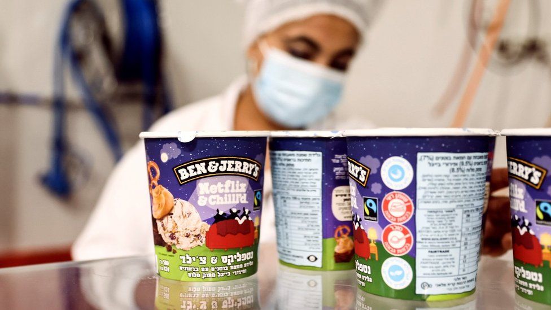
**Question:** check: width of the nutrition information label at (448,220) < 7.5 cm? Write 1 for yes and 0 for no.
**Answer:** 1

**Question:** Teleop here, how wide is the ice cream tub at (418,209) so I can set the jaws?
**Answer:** 8.4 cm

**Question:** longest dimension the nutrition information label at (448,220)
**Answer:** 9.1 cm

